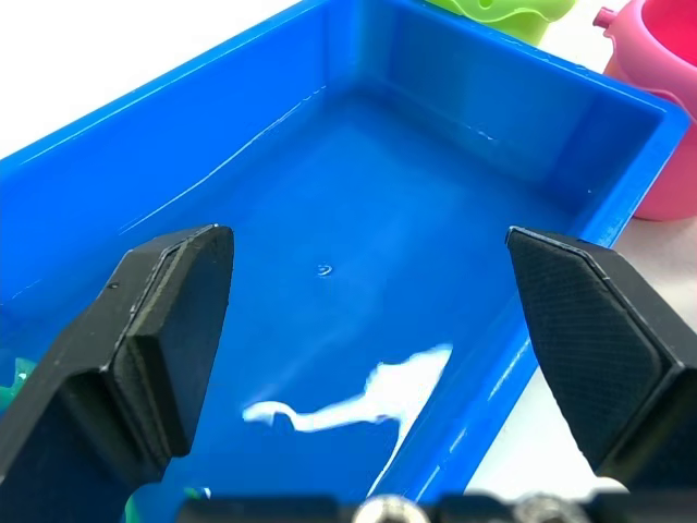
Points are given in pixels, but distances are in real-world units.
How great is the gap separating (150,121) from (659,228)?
0.930 ft

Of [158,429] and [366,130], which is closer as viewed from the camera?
[158,429]

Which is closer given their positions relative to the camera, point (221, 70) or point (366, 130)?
point (221, 70)

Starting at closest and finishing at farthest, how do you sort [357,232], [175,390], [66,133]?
[175,390], [66,133], [357,232]

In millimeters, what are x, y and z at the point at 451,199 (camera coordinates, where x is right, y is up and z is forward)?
(59, 35, 249)

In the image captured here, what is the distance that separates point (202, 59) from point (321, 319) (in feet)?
0.456

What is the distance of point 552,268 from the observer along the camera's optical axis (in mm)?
82

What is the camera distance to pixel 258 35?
8.63 inches

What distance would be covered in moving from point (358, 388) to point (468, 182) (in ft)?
0.460

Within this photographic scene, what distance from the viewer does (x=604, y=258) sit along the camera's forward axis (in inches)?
2.86

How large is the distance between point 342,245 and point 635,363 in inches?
6.95

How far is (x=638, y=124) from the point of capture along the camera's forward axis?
0.663 ft

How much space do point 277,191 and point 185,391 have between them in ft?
0.629

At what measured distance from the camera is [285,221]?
0.236 meters

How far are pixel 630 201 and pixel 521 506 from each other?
15.6cm

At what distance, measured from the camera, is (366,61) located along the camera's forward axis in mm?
274

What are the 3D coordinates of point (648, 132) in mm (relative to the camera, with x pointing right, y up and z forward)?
(142, 60, 201)

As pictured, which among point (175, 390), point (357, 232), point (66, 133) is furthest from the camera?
point (357, 232)

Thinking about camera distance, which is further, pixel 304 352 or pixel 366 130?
pixel 366 130

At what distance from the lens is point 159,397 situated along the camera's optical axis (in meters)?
0.063

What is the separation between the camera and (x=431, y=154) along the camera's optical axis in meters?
0.269

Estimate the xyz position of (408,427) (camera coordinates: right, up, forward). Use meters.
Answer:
(0.025, -0.070, 0.178)

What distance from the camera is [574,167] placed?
22.9cm
